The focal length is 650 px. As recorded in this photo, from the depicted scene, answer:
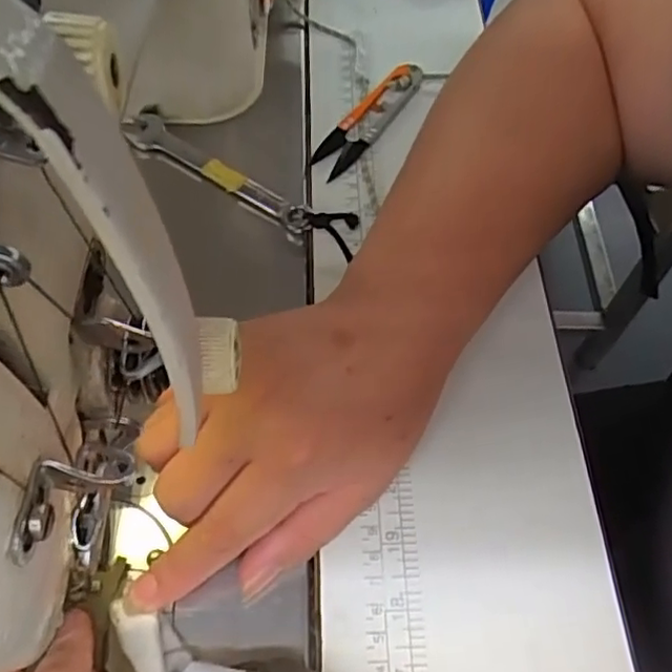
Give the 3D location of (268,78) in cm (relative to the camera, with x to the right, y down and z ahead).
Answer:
(-4.1, -15.5, 39.4)

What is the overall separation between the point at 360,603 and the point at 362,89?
303mm

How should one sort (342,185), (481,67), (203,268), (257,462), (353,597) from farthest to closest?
(203,268), (342,185), (481,67), (353,597), (257,462)

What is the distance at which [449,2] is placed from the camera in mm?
461

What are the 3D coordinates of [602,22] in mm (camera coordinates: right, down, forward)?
(126, -148, 308)

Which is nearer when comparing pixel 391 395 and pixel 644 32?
pixel 391 395

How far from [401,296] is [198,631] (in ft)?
0.502

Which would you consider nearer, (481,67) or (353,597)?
(353,597)

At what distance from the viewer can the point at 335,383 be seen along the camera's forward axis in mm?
241

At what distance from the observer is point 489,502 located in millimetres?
282

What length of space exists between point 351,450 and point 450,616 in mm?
81

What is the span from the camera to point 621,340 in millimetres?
1037

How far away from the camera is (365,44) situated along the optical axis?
45.0 centimetres

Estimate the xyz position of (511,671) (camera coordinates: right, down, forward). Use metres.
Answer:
(0.066, 0.125, 0.244)

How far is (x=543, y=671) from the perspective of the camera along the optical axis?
0.801 feet

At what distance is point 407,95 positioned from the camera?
0.395m

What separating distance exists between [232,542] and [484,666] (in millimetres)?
106

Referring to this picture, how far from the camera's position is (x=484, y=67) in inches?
12.70

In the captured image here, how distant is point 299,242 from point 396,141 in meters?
0.092

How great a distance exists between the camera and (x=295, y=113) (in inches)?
16.59

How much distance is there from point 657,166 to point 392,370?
7.39 inches

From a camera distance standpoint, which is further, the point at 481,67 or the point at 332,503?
the point at 481,67

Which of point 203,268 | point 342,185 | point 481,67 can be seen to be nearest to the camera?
point 481,67
